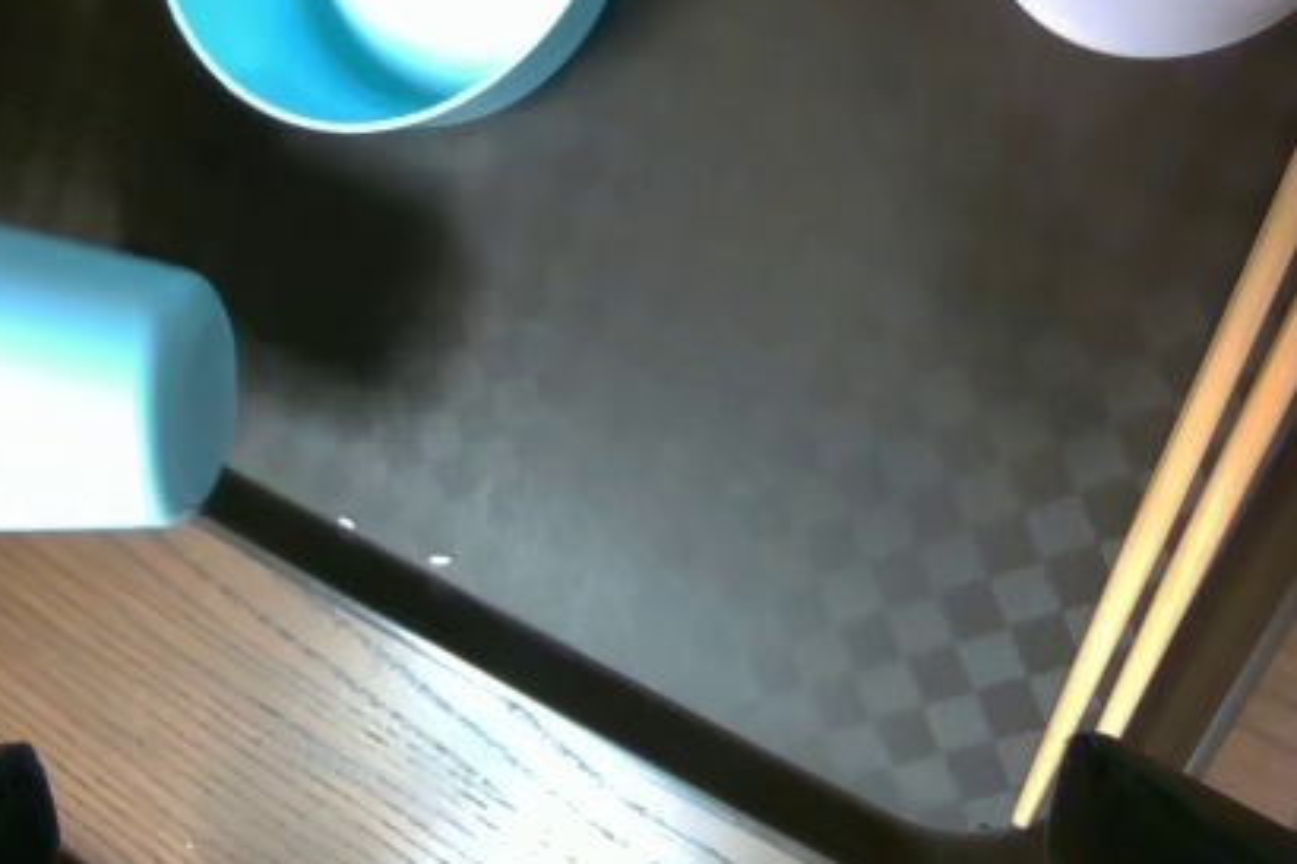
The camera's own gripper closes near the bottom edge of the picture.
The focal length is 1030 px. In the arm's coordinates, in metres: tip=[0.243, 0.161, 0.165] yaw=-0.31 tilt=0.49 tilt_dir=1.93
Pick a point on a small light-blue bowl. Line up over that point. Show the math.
Small light-blue bowl: pixel (387, 7)
Where the gripper would land: (748, 559)
Error right in the picture ≈ -0.098 m
Error up in the picture ≈ 0.146 m
Picture right, in the arm's axes = (cos(yaw), sin(yaw)) = (cos(-0.31), sin(-0.31)) = (0.952, -0.305)
Picture up, in the arm's axes = (-sin(yaw), cos(yaw)) = (0.305, 0.952)
Move = error right * picture right + error up * picture up = -0.098 * (0.952, -0.305) + 0.146 * (0.305, 0.952) = (-0.049, 0.169) m
Target = tip + move = (0.243, 0.161) + (-0.049, 0.169) = (0.194, 0.330) m
Distance to move = sqrt((-0.049)^2 + 0.169^2) = 0.176 m
Lined up before the move (within 0.02 m)? 0.176 >= 0.02, so no
